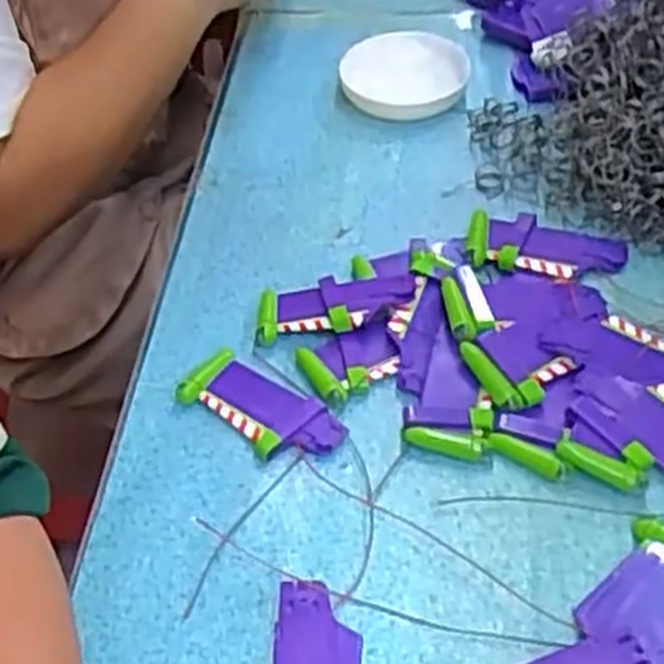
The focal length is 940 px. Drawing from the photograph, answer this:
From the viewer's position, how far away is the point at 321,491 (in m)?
0.471

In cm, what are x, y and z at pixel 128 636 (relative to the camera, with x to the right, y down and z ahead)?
(-9.3, 13.9, 42.7)

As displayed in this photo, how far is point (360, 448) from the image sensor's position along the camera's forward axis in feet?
1.596

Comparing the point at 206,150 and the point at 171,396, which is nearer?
the point at 171,396

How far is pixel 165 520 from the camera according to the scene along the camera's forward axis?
46.2 cm

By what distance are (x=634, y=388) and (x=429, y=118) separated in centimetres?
27.0

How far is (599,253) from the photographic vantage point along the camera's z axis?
0.566 meters

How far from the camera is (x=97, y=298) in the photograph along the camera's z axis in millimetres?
780

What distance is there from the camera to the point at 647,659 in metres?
0.396

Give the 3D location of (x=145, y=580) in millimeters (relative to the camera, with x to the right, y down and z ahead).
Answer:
(-89, 119, 445)

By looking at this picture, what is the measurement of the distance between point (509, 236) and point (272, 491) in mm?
215

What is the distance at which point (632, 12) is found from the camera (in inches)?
23.24

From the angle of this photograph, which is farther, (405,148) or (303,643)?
(405,148)

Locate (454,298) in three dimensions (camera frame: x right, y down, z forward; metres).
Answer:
(0.067, -0.019, 0.523)

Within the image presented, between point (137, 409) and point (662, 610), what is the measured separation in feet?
0.897

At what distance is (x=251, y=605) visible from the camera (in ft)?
1.429

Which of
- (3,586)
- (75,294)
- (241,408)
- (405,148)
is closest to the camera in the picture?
(3,586)

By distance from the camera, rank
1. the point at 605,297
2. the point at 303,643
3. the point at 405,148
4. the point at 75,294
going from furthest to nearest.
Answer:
the point at 75,294, the point at 405,148, the point at 605,297, the point at 303,643

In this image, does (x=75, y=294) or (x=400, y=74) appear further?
(x=75, y=294)

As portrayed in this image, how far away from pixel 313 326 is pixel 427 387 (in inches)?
2.95

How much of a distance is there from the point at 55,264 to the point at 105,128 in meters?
0.238

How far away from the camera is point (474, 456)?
48.1cm

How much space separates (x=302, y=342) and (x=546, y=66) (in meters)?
0.296
